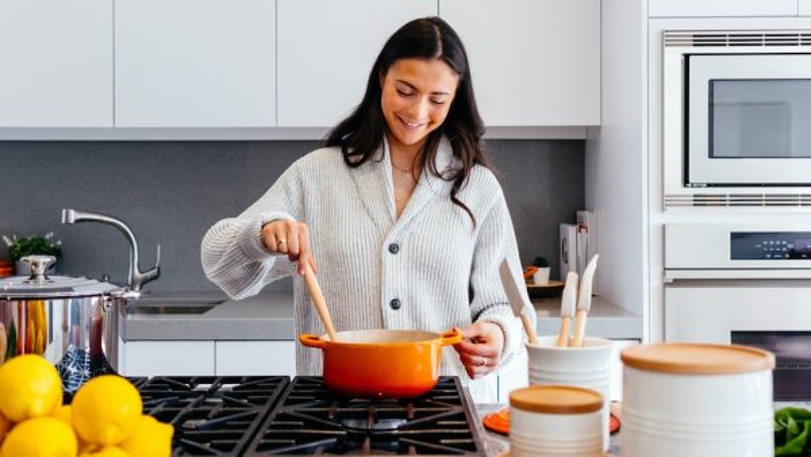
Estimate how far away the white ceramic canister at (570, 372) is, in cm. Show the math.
Edge pixels: (603, 338), (603, 450)
Physical size ≈ 10.8 cm
Size in pixels = 450 - 338 = 112 px
Focal length ≈ 890 px
Distance from the camera = focal length * physical size / size in pixels = 890 * 10.8 / 112 = 85.8 cm
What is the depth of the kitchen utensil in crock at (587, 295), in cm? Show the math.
Edge pixels: (594, 255), (577, 347)
Physical size ≈ 9.2 cm
Size in pixels = sqrt((594 - 577)^2 + (347 - 255)^2) = 94 px
Distance from the camera = focal length * physical size / size in pixels = 890 * 9.2 / 94 = 87.1 cm
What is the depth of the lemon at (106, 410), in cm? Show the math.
Edge pixels: (71, 410), (142, 410)
Physical size ≈ 6.3 cm
Size in pixels = 142 - 71 = 71 px
Distance from the camera = focal length * physical size / size in pixels = 890 * 6.3 / 71 = 79.0 cm
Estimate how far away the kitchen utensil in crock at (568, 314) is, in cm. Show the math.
Edge pixels: (572, 272), (563, 347)
Physical size ≈ 7.5 cm
Size in pixels = sqrt((572 - 563)^2 + (347 - 272)^2) = 76 px
Distance from the camera = focal length * physical size / size in pixels = 890 * 7.5 / 76 = 87.8 cm
